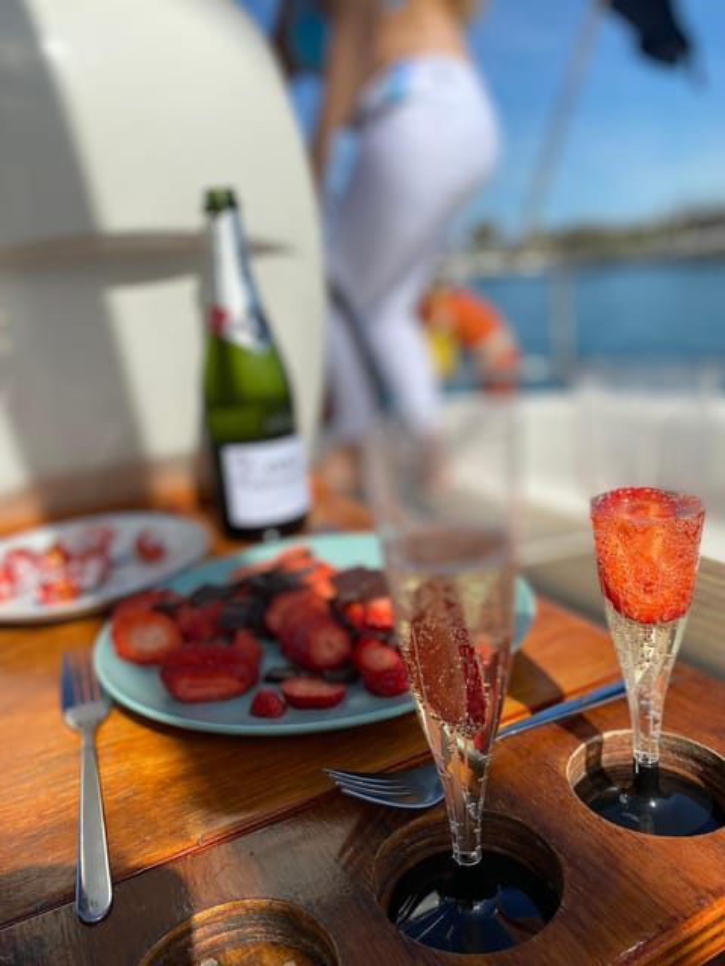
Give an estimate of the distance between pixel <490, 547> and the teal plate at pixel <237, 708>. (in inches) Approximately 9 in.
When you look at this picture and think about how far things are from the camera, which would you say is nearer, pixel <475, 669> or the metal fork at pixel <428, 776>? Pixel <475, 669>.
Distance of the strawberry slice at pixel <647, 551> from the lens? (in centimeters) Approximately 41 cm.
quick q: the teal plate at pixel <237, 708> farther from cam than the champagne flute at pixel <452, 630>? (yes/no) Yes.
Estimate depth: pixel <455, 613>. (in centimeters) Approximately 36 cm.
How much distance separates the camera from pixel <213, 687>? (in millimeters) Approximately 528 mm.
